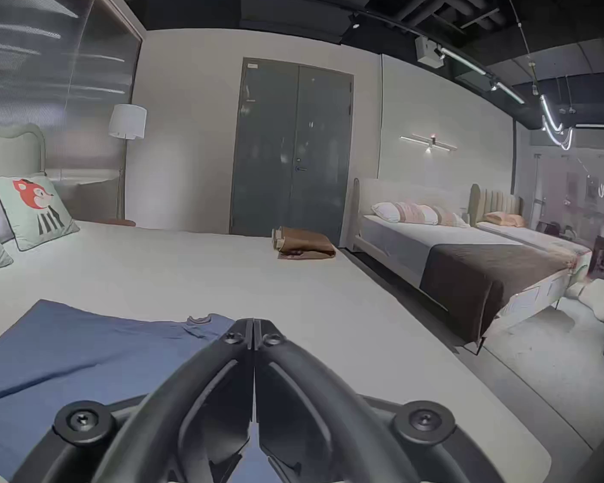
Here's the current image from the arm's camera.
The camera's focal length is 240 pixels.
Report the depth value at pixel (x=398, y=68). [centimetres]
Pixel (x=398, y=68) is at a depth of 279.6cm.
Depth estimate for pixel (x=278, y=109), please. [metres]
Pixel (x=278, y=109) appears at a camera distance of 2.632m.
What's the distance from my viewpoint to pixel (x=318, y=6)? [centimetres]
Measured from the camera, pixel (x=318, y=6) is 177.4cm away.
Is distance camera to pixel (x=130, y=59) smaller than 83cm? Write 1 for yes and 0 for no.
0
